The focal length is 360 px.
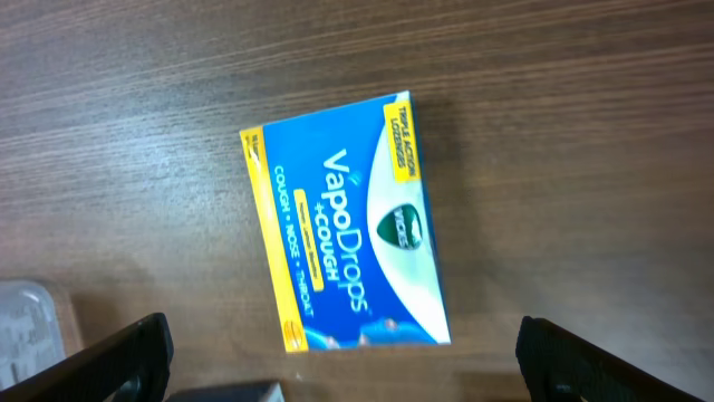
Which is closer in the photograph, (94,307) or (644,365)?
(644,365)

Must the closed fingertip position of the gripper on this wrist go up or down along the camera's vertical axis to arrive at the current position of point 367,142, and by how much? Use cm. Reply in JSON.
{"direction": "up", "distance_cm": 5.9}

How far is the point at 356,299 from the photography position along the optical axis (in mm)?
165

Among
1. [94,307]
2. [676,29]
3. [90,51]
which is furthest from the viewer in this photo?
[94,307]

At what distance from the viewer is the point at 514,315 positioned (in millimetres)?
180

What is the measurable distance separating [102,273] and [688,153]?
0.32 metres

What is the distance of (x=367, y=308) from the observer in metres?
0.17

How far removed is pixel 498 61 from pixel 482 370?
0.15m

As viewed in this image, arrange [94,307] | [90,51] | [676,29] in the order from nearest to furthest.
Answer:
[676,29], [90,51], [94,307]

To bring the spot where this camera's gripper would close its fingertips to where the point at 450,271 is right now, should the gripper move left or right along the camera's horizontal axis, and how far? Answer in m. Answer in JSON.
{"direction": "right", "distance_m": 0.049}

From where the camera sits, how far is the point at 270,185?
0.17 metres

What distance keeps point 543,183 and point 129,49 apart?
234 millimetres

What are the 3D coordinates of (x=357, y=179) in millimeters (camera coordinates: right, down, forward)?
(2, -9, 157)

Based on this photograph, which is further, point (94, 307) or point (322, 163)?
point (94, 307)

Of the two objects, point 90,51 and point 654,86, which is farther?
point 90,51

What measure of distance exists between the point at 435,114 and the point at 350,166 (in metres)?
0.05

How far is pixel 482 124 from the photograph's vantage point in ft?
0.57

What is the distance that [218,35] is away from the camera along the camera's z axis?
0.19m

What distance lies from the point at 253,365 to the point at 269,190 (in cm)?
11.6

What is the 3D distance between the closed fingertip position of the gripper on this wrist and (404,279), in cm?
6.8

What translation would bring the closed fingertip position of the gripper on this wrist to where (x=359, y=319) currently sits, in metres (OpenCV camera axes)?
(0.003, 0.021, 0.072)

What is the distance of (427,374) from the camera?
19.3 centimetres

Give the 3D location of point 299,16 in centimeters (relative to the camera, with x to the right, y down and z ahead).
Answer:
(-2.8, -9.3, 18.4)

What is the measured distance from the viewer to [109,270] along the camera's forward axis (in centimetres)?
22.7

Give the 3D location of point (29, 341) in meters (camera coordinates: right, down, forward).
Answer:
(-0.198, 0.086, 0.219)

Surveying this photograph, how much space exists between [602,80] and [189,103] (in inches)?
8.19

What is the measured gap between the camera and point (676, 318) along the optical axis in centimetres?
16.6
